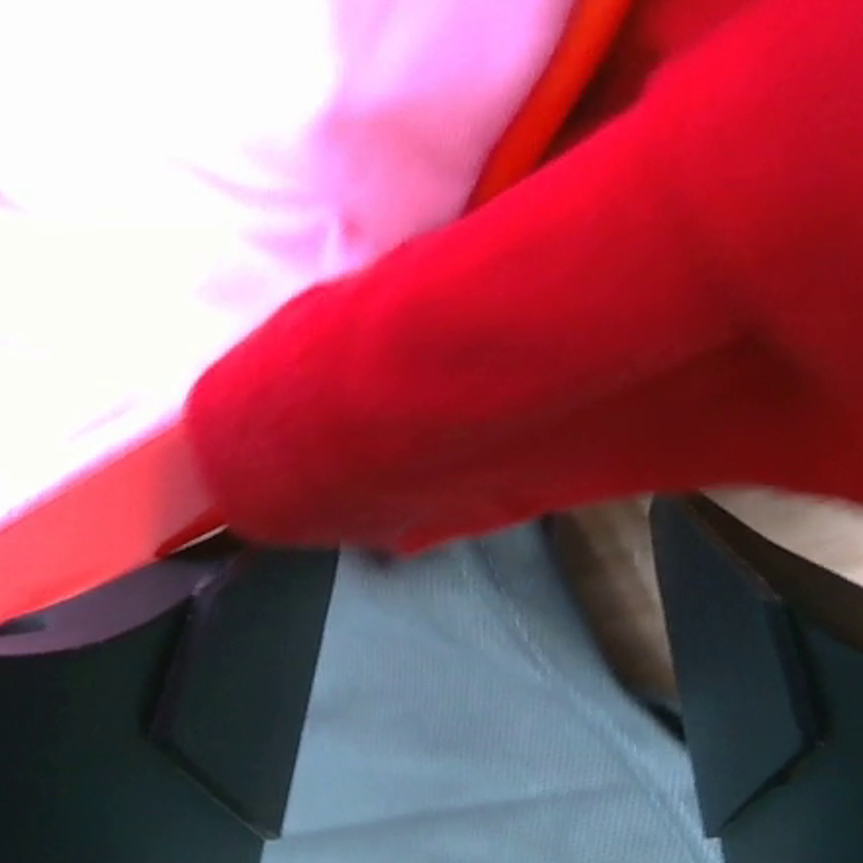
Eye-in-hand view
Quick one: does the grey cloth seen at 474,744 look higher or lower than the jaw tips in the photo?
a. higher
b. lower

b

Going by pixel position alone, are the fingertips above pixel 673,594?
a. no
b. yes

b

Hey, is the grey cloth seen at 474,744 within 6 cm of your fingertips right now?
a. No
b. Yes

a

